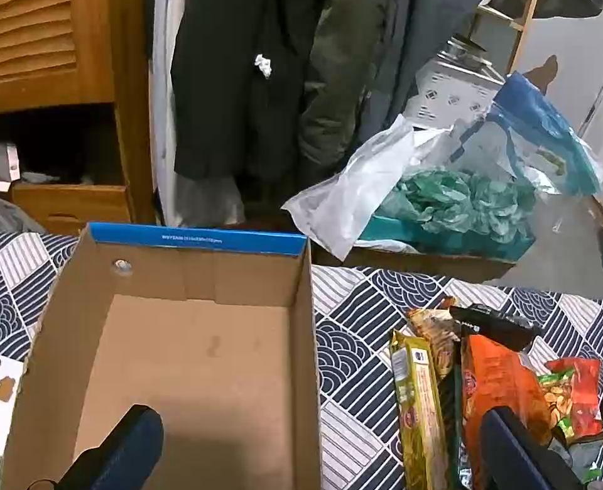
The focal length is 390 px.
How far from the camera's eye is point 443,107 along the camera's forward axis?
0.742 m

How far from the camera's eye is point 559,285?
1.085 metres

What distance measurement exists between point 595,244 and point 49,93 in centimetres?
189.8

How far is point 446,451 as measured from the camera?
29.5 centimetres

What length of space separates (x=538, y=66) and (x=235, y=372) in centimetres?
174.2

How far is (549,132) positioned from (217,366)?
1.775 feet

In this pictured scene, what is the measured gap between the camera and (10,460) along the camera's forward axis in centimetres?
17.8

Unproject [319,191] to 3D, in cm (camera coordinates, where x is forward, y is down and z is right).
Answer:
(60.4, -8.4, 2.8)

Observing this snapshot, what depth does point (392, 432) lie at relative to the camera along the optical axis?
32.8 cm

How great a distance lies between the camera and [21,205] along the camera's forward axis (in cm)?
75.8

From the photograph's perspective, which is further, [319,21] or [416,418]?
[319,21]

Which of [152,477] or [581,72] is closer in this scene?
[152,477]

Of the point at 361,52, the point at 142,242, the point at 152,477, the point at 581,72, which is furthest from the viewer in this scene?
the point at 581,72

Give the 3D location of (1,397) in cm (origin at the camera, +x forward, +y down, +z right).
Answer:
(29.7, 14.8, -32.8)

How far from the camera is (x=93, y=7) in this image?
0.481 m

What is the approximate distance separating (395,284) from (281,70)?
0.364m

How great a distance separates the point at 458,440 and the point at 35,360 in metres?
0.369

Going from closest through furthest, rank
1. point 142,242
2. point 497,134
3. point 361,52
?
point 142,242, point 361,52, point 497,134

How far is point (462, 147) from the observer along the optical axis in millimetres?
651

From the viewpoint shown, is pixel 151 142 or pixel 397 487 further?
pixel 151 142

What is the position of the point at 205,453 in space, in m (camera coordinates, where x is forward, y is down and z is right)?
(0.301, 0.185, -0.089)

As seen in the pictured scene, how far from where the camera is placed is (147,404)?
327 millimetres

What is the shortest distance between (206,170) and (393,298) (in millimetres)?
353
